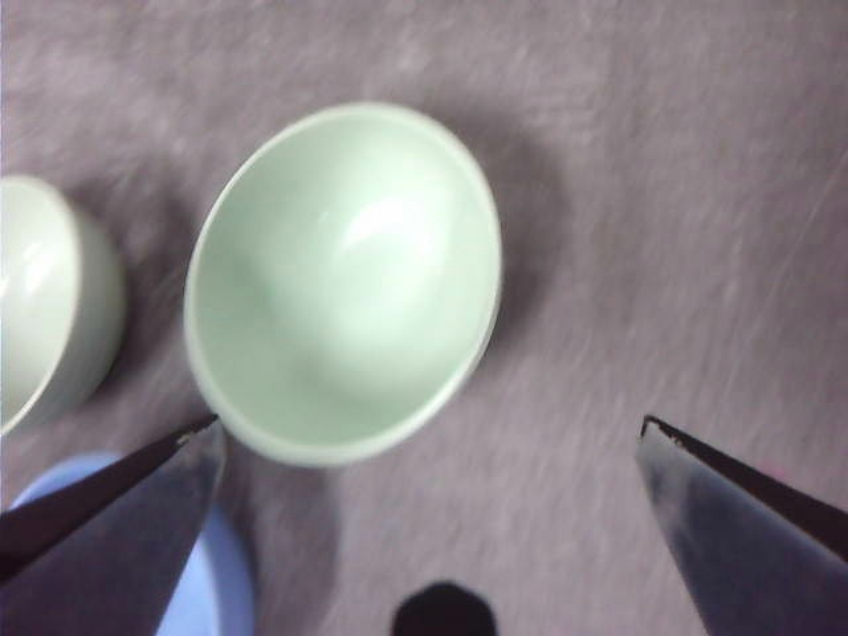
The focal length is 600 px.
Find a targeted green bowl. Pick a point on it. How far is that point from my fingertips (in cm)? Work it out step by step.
Where the fingertips would meet: pixel (433, 431), depth ≈ 13.4 cm
Targeted green bowl: pixel (346, 284), depth ≈ 28.6 cm
Forward = object depth - fingertip depth = 28.6 - 13.4 = 15.2 cm
Right of the fingertips ≈ -4.2 cm
Down from the fingertips ≈ -4.1 cm
Straight-line distance = sqrt(forward^2 + right^2 + down^2) = sqrt(15.2^2 + (-4.2)^2 + (-4.1)^2) = 16.3 cm
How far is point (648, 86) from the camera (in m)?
0.256
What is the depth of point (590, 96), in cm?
26.4
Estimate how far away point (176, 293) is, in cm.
33.1
